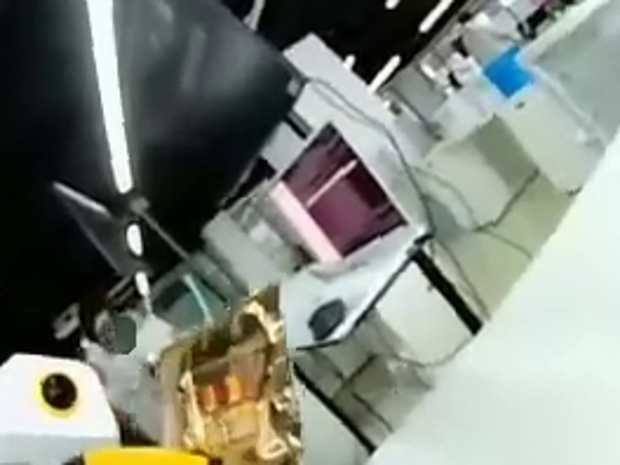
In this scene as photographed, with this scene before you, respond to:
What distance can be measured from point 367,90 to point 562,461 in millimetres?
4810

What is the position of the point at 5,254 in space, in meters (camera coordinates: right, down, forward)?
(-2.553, 0.123, 3.638)

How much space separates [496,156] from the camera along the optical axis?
146.00 inches

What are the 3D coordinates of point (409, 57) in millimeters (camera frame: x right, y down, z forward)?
(1215, -2114, 5649)

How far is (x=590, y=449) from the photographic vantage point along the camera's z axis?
0.31m

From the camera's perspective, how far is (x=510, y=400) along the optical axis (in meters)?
0.46

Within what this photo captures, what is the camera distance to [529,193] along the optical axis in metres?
3.65

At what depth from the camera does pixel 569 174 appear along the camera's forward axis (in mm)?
2761

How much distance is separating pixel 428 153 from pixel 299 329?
3209 millimetres

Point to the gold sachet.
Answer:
(233, 388)

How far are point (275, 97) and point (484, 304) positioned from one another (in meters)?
2.27

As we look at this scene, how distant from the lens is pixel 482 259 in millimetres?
3302

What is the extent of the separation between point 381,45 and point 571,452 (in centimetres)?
574.5

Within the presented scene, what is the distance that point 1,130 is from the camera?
258.3 centimetres

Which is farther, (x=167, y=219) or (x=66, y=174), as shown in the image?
(x=66, y=174)

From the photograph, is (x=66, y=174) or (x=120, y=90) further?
(x=66, y=174)

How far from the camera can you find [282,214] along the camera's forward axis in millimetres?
1098

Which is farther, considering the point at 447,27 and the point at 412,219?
the point at 447,27
